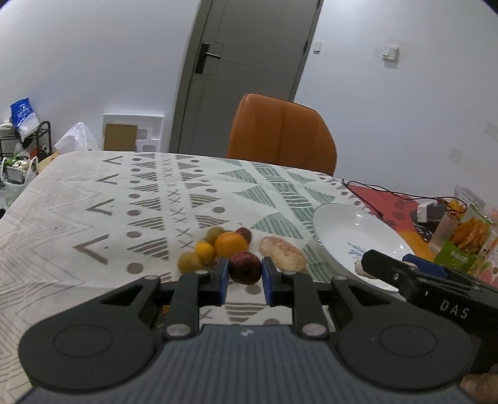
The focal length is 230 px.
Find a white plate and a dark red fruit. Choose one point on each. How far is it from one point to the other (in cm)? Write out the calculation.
White plate: at (346, 232), depth: about 38.2 cm
Dark red fruit: at (244, 268), depth: about 13.3 cm
Gap across the image: about 17.8 cm
Depth gap = 38.2 - 13.3 = 24.9 cm
Distance = sqrt(gap across the image^2 + depth gap^2) = sqrt(17.8^2 + 24.9^2) = 30.6 cm
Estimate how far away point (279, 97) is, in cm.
166.8
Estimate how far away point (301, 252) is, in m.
0.289
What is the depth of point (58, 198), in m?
0.266
